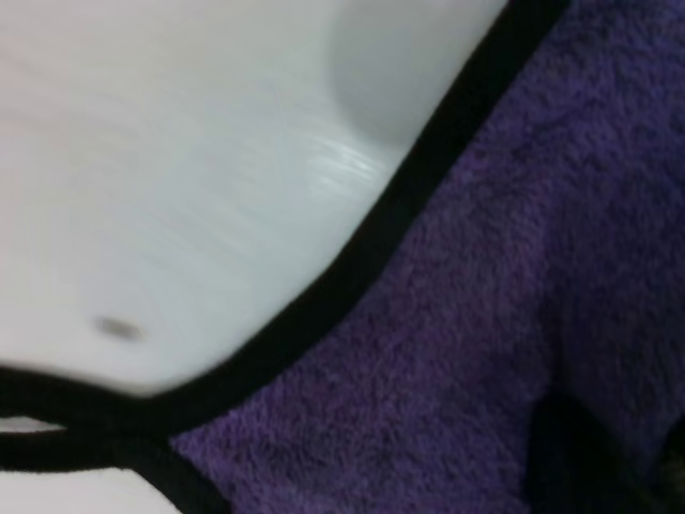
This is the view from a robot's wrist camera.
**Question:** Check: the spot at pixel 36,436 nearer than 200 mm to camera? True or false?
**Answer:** True

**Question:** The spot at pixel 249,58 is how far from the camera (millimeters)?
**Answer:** Roughly 114 mm

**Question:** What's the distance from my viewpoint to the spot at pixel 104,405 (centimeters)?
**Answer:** Roughly 12.7 cm

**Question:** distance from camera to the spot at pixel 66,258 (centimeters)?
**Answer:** Roughly 12.1 cm

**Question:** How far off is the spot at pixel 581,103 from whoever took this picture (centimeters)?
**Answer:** Roughly 11.8 cm

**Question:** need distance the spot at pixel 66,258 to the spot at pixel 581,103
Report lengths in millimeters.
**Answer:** Roughly 98 mm

